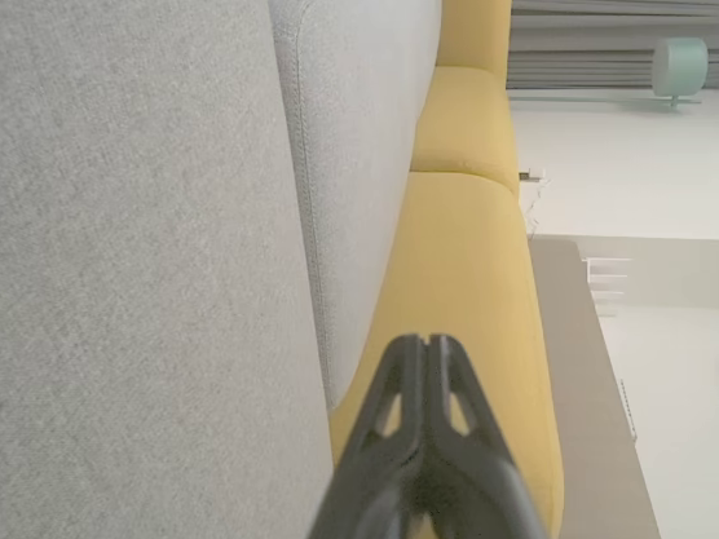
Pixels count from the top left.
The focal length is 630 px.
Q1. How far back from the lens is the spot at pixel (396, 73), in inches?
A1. About 44.1 inches

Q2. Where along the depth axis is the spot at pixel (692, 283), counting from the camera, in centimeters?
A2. About 211.1 centimeters

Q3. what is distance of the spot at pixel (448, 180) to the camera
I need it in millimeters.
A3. About 1765 millimeters

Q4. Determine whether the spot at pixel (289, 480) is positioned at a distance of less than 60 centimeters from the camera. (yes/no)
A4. Yes

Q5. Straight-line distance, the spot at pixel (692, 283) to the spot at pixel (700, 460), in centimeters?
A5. About 77.6 centimeters

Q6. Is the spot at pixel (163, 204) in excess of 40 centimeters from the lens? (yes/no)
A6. No

